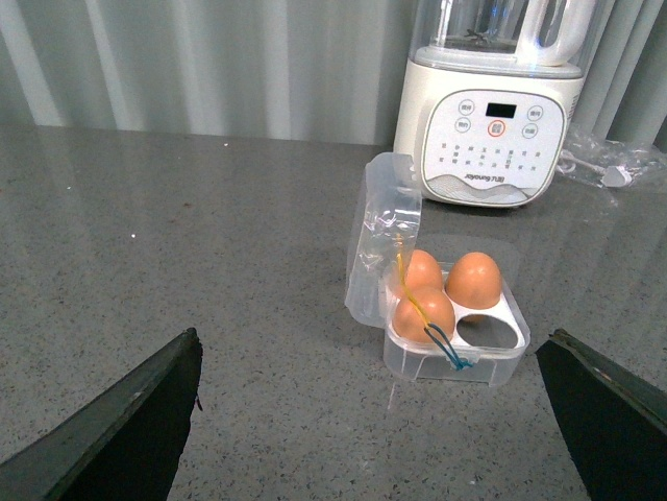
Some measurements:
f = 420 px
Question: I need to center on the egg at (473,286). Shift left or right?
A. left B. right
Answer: B

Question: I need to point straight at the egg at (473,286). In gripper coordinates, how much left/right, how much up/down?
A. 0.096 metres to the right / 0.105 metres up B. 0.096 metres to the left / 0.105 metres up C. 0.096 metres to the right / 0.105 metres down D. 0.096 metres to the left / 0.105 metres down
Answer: C

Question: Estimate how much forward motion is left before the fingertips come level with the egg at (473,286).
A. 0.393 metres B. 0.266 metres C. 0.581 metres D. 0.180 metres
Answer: D

